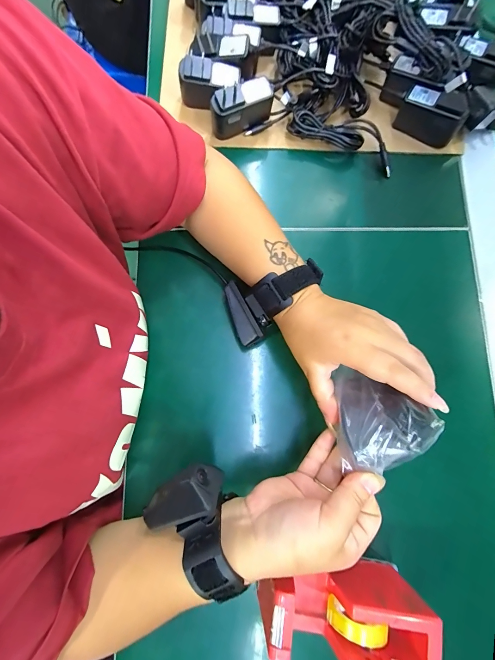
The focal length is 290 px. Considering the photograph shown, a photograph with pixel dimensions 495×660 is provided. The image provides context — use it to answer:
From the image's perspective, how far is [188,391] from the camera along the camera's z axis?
0.31 meters

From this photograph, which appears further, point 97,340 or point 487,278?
point 487,278

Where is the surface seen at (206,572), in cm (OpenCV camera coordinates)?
(-2.8, 16.5, 18.2)

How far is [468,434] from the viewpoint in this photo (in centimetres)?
33.7

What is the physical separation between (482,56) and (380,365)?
0.42 metres

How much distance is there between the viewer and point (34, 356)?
17.6cm

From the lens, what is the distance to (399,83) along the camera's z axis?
1.243 ft

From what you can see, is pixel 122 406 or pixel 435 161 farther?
pixel 435 161

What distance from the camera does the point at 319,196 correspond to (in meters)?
0.39

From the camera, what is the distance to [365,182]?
1.292ft

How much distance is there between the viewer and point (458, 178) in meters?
0.40

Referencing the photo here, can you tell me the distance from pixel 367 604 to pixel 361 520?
70 millimetres

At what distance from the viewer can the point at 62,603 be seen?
174mm

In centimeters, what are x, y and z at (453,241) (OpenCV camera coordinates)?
(24.5, -10.4, 37.7)

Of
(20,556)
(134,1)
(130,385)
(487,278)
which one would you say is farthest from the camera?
(134,1)

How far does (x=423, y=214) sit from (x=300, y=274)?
21.8cm

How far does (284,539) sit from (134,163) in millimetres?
287

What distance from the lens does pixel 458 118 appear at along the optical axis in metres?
0.36

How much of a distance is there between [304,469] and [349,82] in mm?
443

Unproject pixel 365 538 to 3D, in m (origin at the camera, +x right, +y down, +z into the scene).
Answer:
(0.083, 0.150, 0.201)

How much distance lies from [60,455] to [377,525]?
0.23 m

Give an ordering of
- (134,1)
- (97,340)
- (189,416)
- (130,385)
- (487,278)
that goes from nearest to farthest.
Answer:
1. (97,340)
2. (130,385)
3. (189,416)
4. (487,278)
5. (134,1)

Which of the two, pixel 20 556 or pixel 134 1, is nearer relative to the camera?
pixel 20 556
